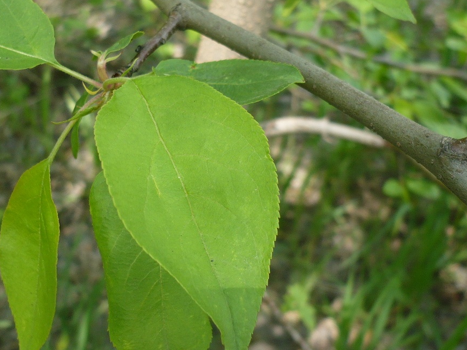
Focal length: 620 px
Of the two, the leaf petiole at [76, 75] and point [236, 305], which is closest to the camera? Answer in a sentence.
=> Comparing the leaf petiole at [76, 75] and point [236, 305], the smaller distance from the camera belongs to point [236, 305].
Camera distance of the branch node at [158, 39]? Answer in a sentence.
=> The distance from the camera to the branch node at [158, 39] is 191 millimeters.
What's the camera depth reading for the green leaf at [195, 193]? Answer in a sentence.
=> From the viewpoint of this photo, the green leaf at [195, 193] is 150 millimeters away.
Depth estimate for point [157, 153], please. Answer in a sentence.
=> Along the camera's viewing axis, point [157, 153] is 154 millimeters out.
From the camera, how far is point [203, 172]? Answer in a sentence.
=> The distance from the camera to point [203, 172] is 153 millimeters.
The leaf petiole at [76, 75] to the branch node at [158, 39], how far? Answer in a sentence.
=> The real-world distance between the leaf petiole at [76, 75] and the branch node at [158, 39] is approximately 28 millimeters.
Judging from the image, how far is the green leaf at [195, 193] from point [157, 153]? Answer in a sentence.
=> The distance of the green leaf at [195, 193] from point [157, 153] is about 14 millimeters.
